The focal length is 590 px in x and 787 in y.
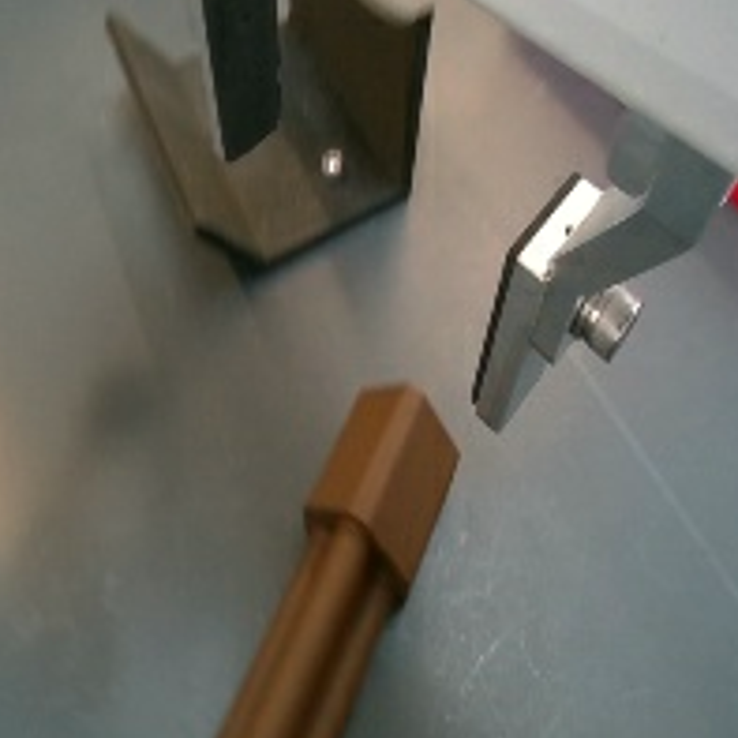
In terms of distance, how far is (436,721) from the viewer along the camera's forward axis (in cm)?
18.9

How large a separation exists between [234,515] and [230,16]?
0.128 meters

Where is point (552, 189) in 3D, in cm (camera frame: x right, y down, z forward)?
(9.0, -6.7, 29.3)

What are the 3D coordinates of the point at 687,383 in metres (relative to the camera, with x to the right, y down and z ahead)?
(0.132, 0.005, 0.250)

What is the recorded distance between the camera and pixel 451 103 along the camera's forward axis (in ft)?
1.034

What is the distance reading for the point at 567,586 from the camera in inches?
8.30

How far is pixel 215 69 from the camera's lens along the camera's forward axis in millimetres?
151

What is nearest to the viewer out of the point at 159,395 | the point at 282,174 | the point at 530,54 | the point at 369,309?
the point at 159,395

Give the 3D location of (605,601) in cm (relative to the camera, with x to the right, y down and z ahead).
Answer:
(8.2, 6.1, 20.9)

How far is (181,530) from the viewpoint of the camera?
209mm

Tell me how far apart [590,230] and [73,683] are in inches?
7.27

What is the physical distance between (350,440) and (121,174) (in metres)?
0.167

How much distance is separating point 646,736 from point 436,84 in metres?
0.248

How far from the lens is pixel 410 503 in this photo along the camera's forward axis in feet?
0.618

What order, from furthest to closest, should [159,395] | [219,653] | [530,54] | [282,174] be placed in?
[530,54]
[282,174]
[159,395]
[219,653]

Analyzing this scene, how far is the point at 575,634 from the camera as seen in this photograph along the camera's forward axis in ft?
0.669

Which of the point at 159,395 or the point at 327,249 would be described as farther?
the point at 327,249

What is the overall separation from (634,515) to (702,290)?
98 millimetres

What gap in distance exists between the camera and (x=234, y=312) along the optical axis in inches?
9.83

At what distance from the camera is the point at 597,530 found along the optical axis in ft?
0.723

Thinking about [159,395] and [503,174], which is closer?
[159,395]

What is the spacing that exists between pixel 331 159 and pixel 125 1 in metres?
0.170
